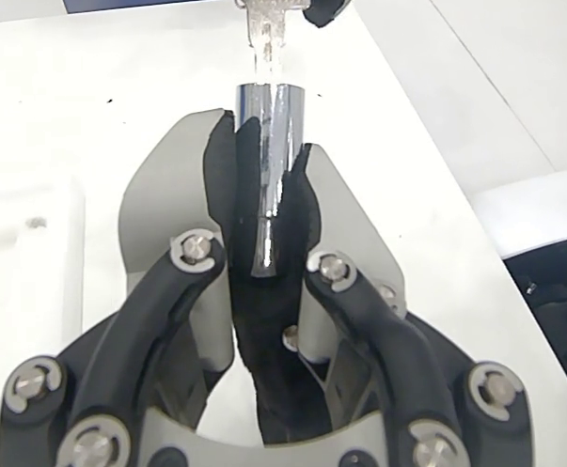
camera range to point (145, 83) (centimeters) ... 51.7
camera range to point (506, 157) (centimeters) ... 131.0
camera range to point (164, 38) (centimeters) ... 56.0
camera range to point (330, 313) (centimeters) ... 8.7
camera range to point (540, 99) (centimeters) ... 143.6
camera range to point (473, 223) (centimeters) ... 45.4
